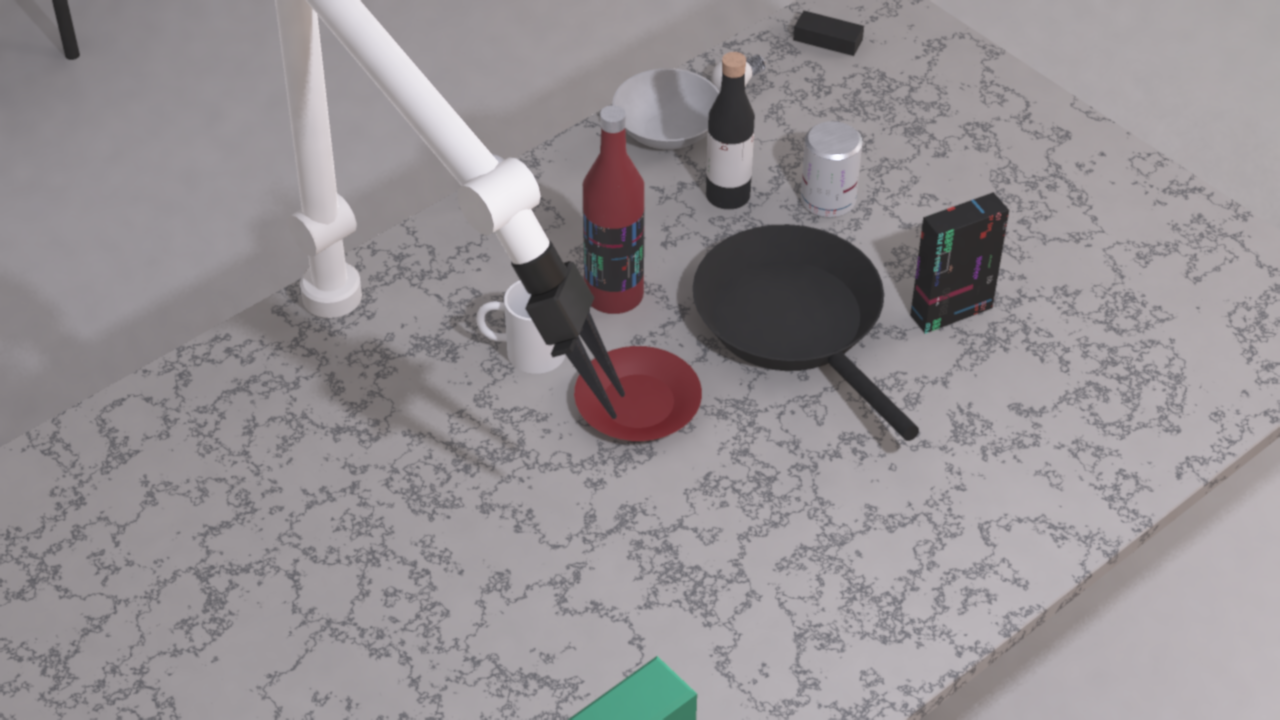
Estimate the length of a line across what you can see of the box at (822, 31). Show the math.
Real size ≈ 9.8 cm
Opposite edges: (795, 24), (861, 41)
Apparent size = √((861 - 795)² + (41 - 24)²) = 68 px
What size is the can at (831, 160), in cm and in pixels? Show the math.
Real size ≈ 12.6 cm
Opposite edges: (827, 216), (835, 121)
Apparent size = √((835 - 827)² + (216 - 121)²) = 95 px
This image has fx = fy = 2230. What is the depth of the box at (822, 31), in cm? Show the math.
Depth = focal length × real size / apparent size = 2230 × 9.8 / 68 = 321.4 cm
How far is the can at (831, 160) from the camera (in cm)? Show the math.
Depth = focal length × real size / apparent size = 2230 × 12.6 / 95 = 295.8 cm
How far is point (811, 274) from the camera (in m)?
2.863
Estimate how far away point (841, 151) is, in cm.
286.5
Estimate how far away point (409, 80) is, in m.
2.314
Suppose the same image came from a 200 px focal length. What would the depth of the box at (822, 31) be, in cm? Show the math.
Depth = focal length × real size / apparent size = 200 × 9.8 / 68 = 28.8 cm
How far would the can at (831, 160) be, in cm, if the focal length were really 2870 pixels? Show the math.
Depth = focal length × real size / apparent size = 2870 × 12.6 / 95 = 380.7 cm
